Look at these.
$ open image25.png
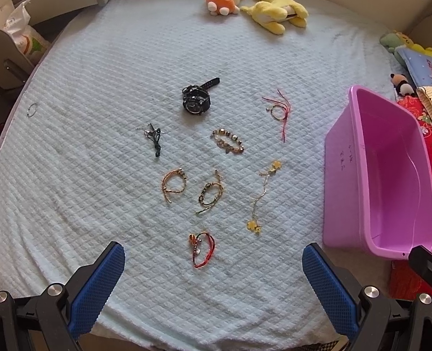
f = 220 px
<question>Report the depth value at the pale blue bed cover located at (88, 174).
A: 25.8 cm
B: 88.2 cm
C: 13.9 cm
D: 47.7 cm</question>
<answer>D: 47.7 cm</answer>
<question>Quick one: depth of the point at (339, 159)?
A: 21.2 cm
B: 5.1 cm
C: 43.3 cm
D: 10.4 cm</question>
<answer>C: 43.3 cm</answer>
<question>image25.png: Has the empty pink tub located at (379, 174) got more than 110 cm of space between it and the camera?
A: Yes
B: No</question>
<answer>B: No</answer>
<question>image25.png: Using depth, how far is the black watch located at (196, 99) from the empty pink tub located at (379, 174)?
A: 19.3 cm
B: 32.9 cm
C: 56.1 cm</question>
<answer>C: 56.1 cm</answer>
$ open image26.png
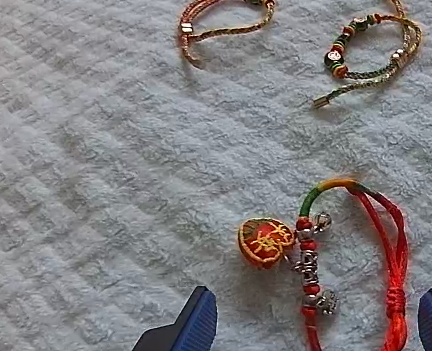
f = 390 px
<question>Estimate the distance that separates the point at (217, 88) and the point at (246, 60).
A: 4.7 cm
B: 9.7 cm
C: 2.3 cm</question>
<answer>C: 2.3 cm</answer>
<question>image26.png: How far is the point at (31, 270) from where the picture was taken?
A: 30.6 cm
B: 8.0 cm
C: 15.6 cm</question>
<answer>C: 15.6 cm</answer>
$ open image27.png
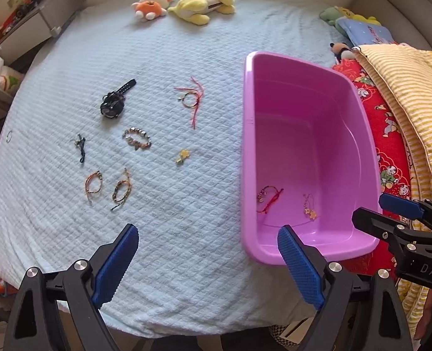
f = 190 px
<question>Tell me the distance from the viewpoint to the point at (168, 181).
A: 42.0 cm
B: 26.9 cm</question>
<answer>A: 42.0 cm</answer>
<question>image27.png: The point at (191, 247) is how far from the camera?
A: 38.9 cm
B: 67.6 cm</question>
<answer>A: 38.9 cm</answer>
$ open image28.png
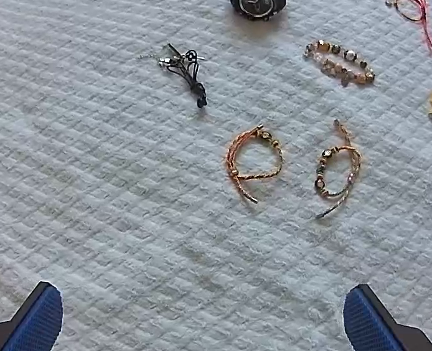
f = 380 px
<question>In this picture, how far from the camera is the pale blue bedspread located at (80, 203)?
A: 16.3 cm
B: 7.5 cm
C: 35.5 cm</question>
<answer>C: 35.5 cm</answer>
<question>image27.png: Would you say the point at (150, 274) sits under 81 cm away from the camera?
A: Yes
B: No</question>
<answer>A: Yes</answer>
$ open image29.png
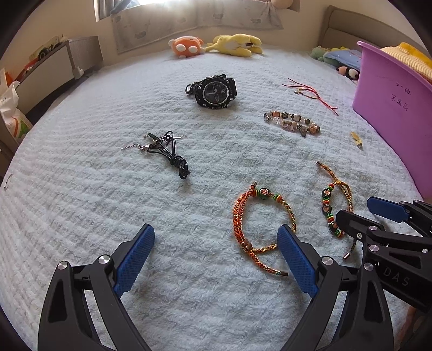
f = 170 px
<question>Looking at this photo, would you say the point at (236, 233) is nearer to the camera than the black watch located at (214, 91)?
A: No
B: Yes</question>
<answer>B: Yes</answer>
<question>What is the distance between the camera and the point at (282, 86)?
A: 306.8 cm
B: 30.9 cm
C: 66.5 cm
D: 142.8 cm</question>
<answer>B: 30.9 cm</answer>
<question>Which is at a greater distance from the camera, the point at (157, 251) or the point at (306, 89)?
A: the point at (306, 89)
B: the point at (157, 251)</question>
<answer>A: the point at (306, 89)</answer>
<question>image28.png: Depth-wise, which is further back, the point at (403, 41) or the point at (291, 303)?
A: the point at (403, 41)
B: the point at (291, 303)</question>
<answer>A: the point at (403, 41)</answer>
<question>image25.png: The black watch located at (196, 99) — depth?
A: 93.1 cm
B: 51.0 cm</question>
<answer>B: 51.0 cm</answer>
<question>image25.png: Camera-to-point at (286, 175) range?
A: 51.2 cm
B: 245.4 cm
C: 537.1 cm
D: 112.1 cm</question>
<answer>A: 51.2 cm</answer>
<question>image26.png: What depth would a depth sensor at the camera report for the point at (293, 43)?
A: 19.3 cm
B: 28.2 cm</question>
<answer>A: 19.3 cm</answer>
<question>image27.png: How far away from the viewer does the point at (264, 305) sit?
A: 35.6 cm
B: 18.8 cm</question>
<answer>A: 35.6 cm</answer>
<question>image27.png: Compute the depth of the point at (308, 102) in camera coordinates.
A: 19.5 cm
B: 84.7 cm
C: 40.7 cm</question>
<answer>C: 40.7 cm</answer>
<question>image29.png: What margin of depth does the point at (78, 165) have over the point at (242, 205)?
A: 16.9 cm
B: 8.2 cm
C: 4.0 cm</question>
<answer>C: 4.0 cm</answer>
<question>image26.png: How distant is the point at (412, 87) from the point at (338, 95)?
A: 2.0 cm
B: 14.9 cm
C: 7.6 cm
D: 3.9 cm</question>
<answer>D: 3.9 cm</answer>
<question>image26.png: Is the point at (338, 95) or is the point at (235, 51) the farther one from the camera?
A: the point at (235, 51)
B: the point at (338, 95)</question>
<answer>A: the point at (235, 51)</answer>
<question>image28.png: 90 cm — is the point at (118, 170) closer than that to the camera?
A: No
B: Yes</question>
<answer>B: Yes</answer>
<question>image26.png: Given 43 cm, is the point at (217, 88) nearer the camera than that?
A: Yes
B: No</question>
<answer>A: Yes</answer>
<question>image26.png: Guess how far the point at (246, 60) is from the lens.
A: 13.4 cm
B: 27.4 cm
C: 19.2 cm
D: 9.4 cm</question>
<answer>C: 19.2 cm</answer>
